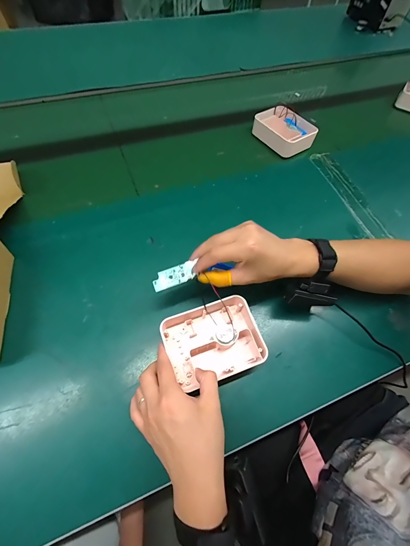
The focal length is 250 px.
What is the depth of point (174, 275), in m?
0.331
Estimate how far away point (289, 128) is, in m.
0.583
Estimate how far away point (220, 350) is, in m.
0.335
